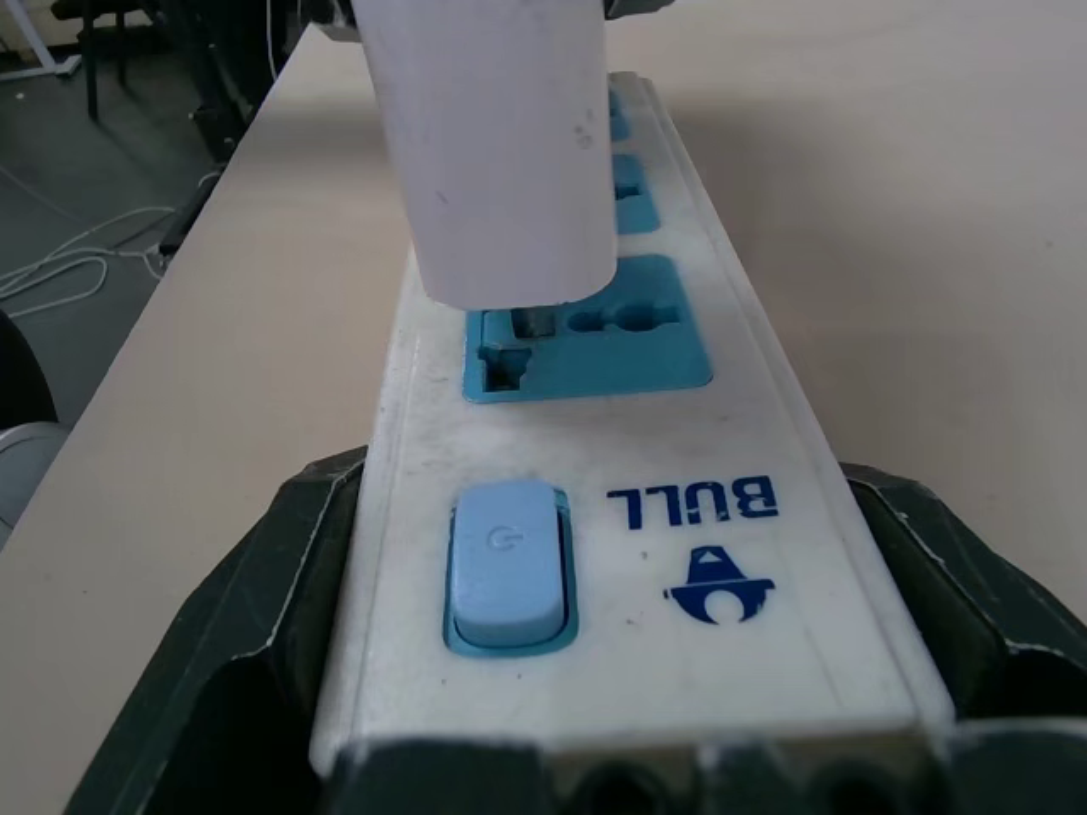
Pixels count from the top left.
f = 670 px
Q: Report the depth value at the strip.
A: Approximately 7.9 cm.
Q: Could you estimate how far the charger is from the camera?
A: Roughly 6.5 cm from the viewpoint.
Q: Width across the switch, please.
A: Approximately 1.1 cm.
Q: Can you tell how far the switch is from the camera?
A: 6.7 cm.
